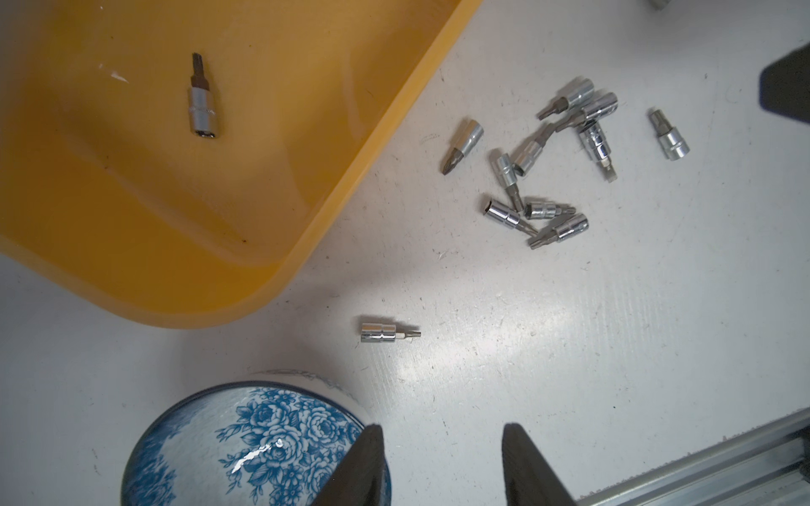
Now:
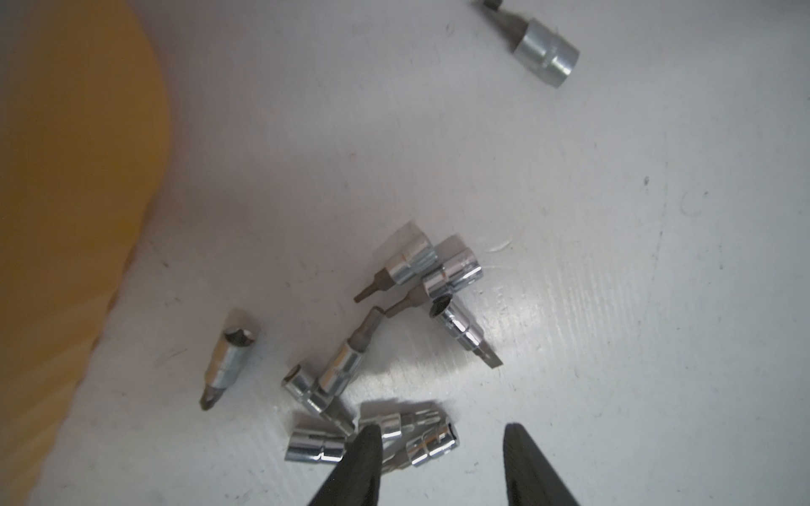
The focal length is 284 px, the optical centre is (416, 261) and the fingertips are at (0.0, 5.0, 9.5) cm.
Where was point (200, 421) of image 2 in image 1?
[432, 188]
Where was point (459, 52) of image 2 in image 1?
out of view
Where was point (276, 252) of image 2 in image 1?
[499, 83]
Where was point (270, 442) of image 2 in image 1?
[468, 214]
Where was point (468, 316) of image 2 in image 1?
[602, 136]
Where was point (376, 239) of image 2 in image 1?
[556, 85]
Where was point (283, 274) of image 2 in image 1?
[500, 97]
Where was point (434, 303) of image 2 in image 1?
[585, 124]
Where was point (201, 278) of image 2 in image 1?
[457, 91]
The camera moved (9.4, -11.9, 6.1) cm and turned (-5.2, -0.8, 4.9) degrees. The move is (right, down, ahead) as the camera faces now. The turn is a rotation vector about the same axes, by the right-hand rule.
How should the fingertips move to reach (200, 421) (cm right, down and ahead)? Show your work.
In image 1: (432, 188)
Lens distortion: small
Corrected for the turn = (432, 188) rotated by (5.2, 0.8, -4.9) degrees = (429, 158)
Parallax in y = 158 - 421 = -263 px
Pixels from centre = 158 - 261 = -103 px
Depth = (focal length * move down - pixels from centre * move ahead) / parallax = (284 * (-11.9) - (-103) * 6.1) / (-263) = (-3379.6 - (-628.3)) / (-263) = -2751.3 / (-263) = 10.5 cm
Right of the camera: about -8.1 cm
Down from the camera: about 5.6 cm
Offset = (right, down, depth) - fingertips = (-8.1, 5.6, 10.5) - (0.0, 5.0, 9.5) = (-8.1, 0.6, 1.0) cm
Between the fingers? no
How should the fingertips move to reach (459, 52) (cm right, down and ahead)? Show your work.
In image 1: out of view, so can't triangulate
Depth by eye: about 9.6 cm
Right of the camera: about 1.4 cm
Down from the camera: about -6.7 cm
Offset = (right, down, depth) - fingertips = (1.4, -6.7, 9.6) - (0.0, 5.0, 9.5) = (1.4, -11.7, 0.1) cm
Between the fingers? no
